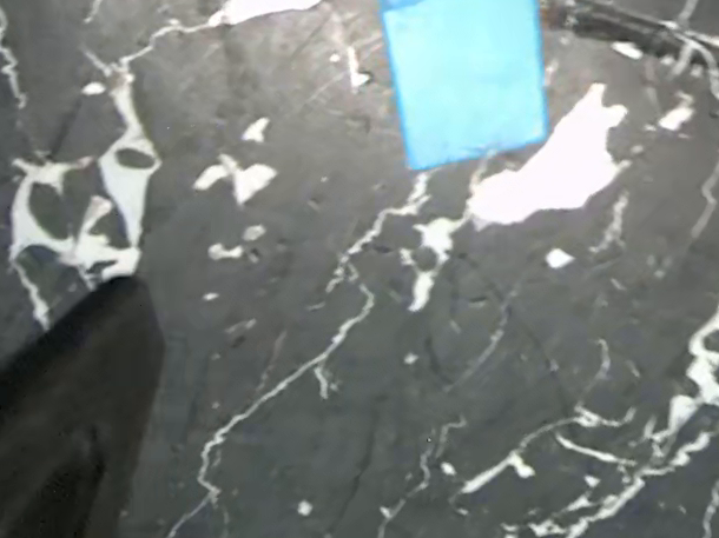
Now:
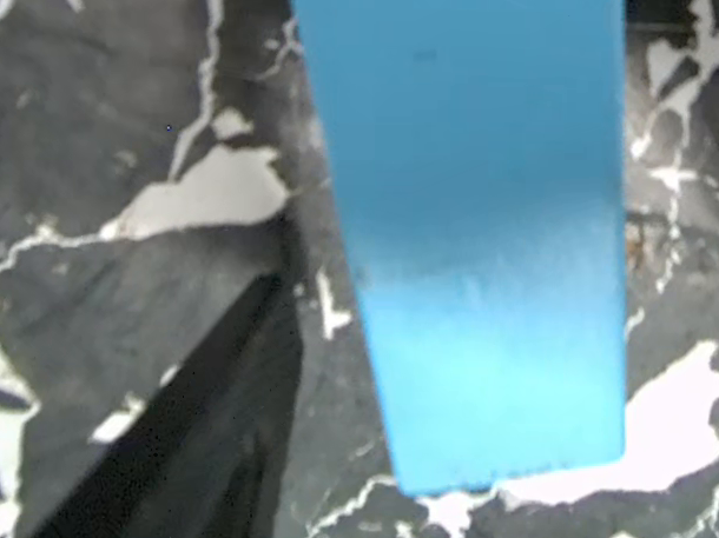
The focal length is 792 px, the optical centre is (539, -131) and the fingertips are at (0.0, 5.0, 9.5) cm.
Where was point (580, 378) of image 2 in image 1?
[516, 67]
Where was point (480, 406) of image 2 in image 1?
[465, 77]
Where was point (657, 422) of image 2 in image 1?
[570, 147]
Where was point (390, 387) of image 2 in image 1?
[405, 85]
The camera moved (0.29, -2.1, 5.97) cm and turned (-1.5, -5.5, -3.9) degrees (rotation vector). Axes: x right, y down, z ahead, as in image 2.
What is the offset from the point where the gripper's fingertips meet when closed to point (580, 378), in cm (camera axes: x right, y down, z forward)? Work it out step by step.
Same point in image 1: (516, 67)
Lens distortion: small
With the camera's turn undone = (516, 67) rotated by (1.5, 5.5, 3.9) degrees = (579, 46)
Disparity in y = 46 - 378 = -332 px
Pixels from centre = 46 - (-131) = 177 px
Depth = (focal length * move down - pixels from centre * move ahead) / disparity = (792 * (-2.1) - 177 * 5.97) / (-332) = (-1663.2 - 1056.69) / (-332) = -2719.89 / (-332) = 8.2 cm
Right of the camera ≈ 0.4 cm
Down from the camera ≈ 4.9 cm
From the fingertips = (right, down, depth) - fingertips = (0.4, 4.9, 8.2) - (0.0, 5.0, 9.5) = (0.4, -0.1, -1.3) cm
Between the fingers? yes
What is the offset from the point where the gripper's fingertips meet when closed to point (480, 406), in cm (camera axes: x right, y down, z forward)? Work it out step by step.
Same point in image 1: (465, 77)
Lens distortion: small
With the camera's turn undone = (465, 77) rotated by (1.5, 5.5, 3.9) degrees = (528, 51)
Disparity in y = 51 - 406 = -355 px
Pixels from centre = 51 - (-131) = 182 px
Depth = (focal length * move down - pixels from centre * move ahead) / disparity = (792 * (-2.1) - 182 * 5.97) / (-355) = (-1663.2 - 1086.54) / (-355) = -2749.74 / (-355) = 7.7 cm
Right of the camera ≈ -0.6 cm
Down from the camera ≈ 4.9 cm
From the fingertips = (right, down, depth) - fingertips = (-0.6, 4.9, 7.7) - (0.0, 5.0, 9.5) = (-0.6, -0.1, -1.8) cm
Between the fingers? yes
